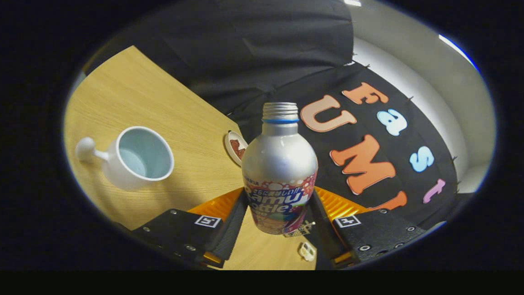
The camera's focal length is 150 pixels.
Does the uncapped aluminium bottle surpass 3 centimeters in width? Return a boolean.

true

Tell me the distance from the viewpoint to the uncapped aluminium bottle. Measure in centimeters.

9.9 centimeters

